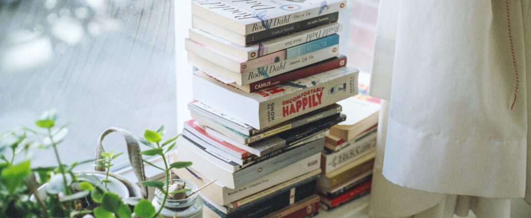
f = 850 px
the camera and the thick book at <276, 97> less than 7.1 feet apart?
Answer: Yes
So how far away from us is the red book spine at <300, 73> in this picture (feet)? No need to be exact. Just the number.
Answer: 4
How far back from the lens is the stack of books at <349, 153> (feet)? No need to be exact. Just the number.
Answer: 5
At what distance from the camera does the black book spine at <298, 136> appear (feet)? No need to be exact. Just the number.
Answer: 4
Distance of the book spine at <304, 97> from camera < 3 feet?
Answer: No
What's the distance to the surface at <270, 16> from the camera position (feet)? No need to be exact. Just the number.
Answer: 4
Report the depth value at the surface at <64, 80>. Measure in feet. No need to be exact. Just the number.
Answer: 4
